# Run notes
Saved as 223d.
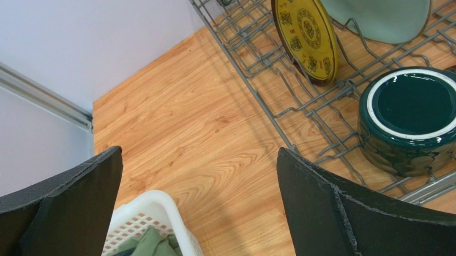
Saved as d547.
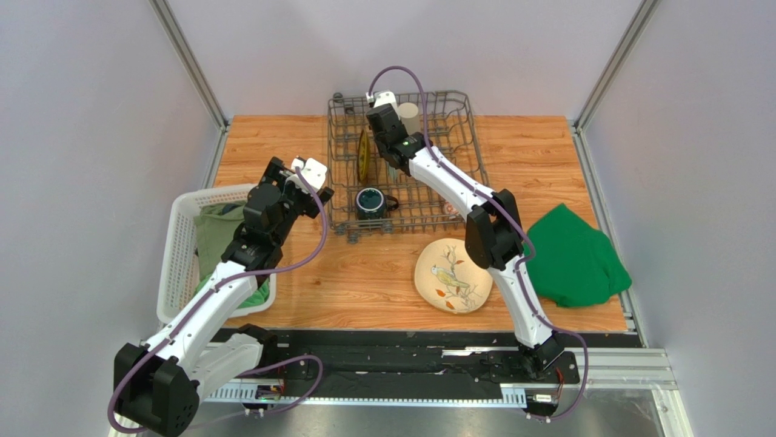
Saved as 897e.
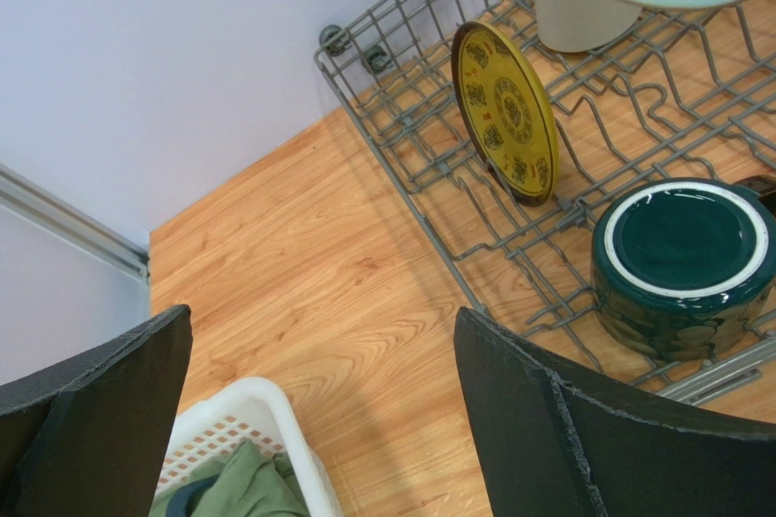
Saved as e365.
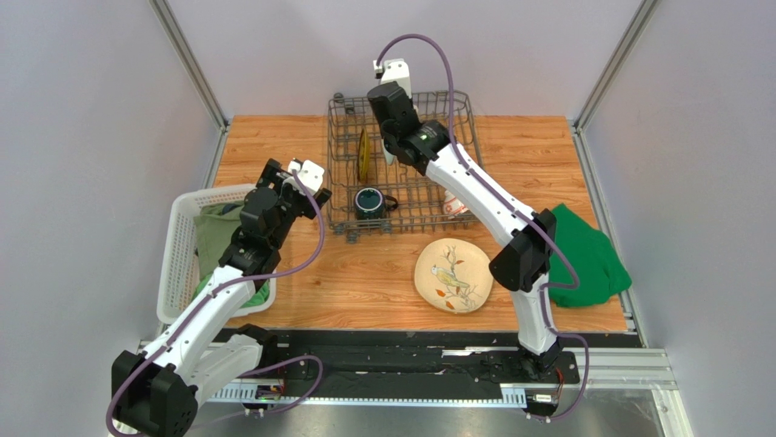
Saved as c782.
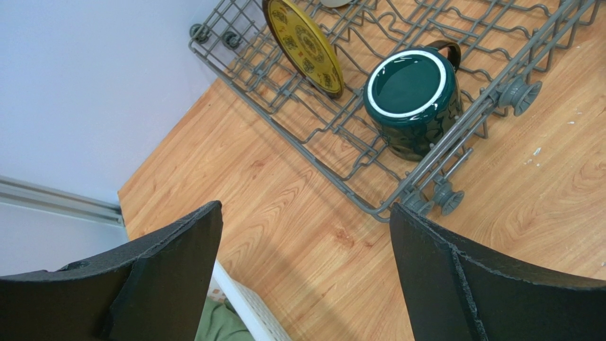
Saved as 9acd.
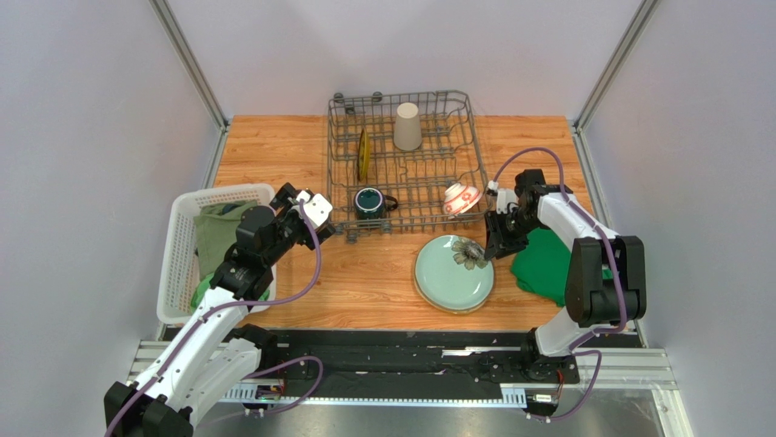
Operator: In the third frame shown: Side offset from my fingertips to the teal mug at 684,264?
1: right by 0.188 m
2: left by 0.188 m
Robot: 1
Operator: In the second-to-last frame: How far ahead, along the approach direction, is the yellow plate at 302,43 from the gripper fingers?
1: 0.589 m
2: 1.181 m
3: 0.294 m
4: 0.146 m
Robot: 3
